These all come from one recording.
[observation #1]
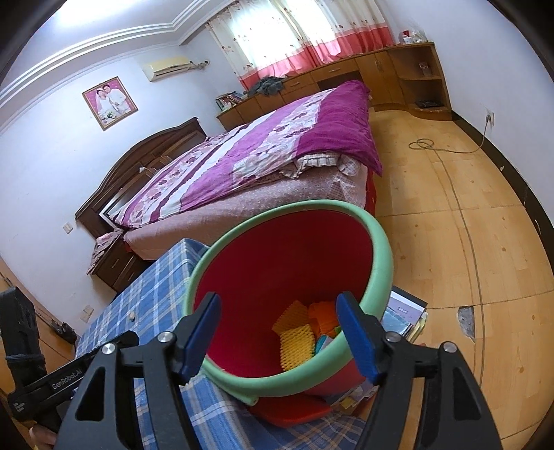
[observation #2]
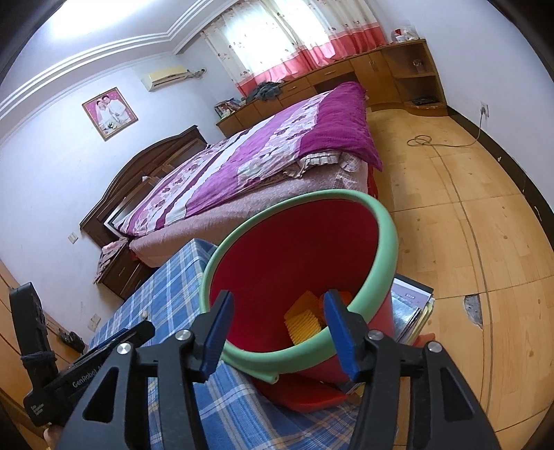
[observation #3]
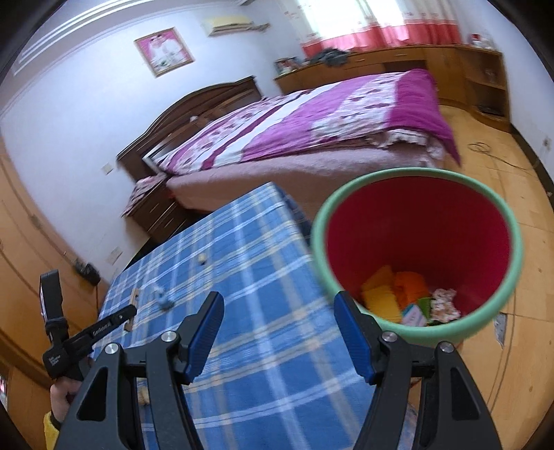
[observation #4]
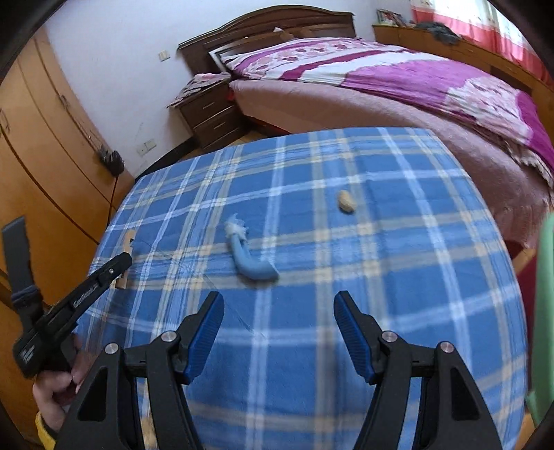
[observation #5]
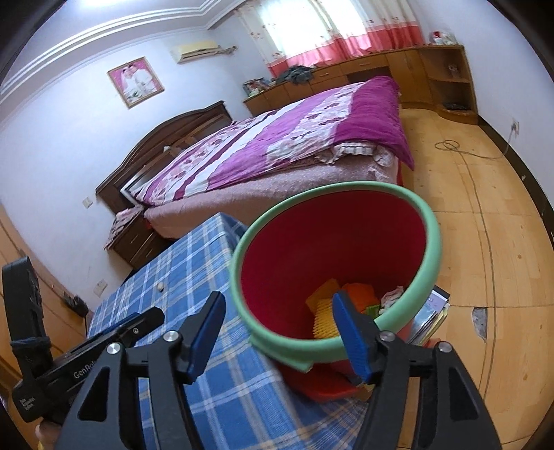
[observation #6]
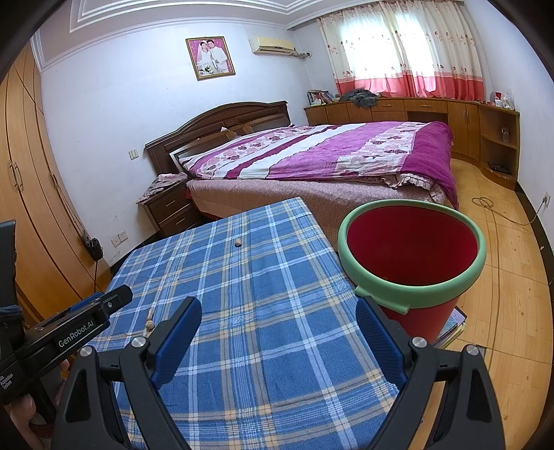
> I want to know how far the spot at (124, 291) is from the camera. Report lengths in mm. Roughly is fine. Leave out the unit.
162
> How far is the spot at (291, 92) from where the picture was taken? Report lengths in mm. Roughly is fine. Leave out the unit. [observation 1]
2370
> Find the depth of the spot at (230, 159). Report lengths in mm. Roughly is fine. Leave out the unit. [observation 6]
1781
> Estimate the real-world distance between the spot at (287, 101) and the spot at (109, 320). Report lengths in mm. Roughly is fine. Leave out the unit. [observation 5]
3260
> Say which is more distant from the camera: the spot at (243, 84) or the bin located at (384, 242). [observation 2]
spot at (243, 84)
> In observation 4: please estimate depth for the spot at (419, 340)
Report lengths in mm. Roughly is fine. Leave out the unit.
111
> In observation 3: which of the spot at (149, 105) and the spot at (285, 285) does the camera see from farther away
spot at (149, 105)
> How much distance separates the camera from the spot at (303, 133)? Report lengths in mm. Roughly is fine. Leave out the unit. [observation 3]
743
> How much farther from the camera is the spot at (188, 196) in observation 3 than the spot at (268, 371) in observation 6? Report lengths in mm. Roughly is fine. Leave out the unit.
1298
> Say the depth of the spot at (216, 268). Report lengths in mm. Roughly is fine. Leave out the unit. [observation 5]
345
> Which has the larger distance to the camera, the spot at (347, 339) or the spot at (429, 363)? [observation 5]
spot at (347, 339)
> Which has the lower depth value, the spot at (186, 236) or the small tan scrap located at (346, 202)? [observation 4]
small tan scrap located at (346, 202)
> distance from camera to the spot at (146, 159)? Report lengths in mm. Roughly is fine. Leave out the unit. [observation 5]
1848
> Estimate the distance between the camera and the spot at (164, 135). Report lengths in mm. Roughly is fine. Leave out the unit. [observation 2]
2286
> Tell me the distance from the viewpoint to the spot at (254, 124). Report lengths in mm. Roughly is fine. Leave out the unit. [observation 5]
1911
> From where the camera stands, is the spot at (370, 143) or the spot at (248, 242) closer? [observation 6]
spot at (248, 242)
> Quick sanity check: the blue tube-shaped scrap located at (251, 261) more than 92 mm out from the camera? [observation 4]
yes
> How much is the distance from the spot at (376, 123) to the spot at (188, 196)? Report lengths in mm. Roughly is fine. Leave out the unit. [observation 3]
1393
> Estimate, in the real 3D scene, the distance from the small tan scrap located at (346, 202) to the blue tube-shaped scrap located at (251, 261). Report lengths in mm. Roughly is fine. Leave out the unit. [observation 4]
102
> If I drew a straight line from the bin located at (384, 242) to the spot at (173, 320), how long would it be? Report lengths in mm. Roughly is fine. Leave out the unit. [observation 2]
328
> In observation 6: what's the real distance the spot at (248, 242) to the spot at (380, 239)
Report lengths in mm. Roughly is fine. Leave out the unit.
275
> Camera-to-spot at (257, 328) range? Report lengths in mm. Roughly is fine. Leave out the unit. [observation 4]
151
